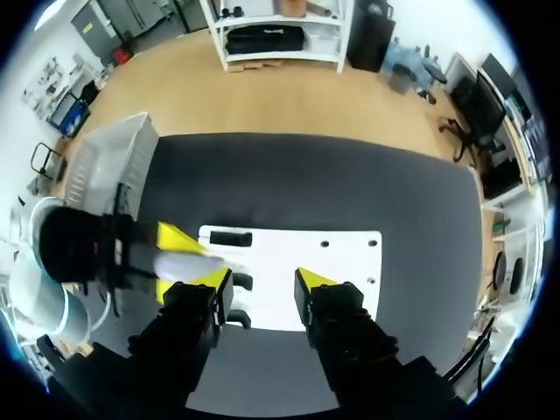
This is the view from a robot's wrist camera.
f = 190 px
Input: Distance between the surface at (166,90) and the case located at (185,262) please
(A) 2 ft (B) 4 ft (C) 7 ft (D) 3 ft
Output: C
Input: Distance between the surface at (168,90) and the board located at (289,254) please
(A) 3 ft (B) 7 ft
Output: B
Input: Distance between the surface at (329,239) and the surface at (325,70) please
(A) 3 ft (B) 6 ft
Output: B
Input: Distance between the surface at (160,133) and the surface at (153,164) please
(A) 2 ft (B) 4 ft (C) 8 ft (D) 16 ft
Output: B
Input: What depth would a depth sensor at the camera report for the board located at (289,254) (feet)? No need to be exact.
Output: 1 ft.
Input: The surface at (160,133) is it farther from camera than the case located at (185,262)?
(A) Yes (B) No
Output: A
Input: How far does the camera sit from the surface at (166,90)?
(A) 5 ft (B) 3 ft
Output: A
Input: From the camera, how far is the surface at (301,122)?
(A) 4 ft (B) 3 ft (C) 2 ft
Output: A
